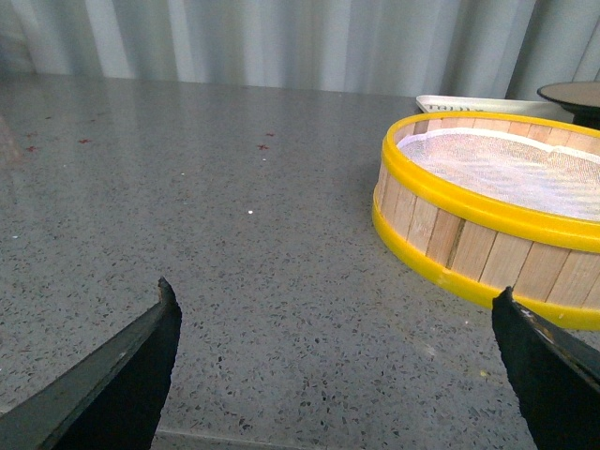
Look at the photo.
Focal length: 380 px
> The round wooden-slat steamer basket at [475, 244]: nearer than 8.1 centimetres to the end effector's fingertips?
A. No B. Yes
A
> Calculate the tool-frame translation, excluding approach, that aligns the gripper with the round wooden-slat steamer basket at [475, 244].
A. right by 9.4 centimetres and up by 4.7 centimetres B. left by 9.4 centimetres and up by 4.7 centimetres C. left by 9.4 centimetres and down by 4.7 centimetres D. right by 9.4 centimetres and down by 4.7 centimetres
D
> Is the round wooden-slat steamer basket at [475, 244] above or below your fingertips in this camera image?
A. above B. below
A
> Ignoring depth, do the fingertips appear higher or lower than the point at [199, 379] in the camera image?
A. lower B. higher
B
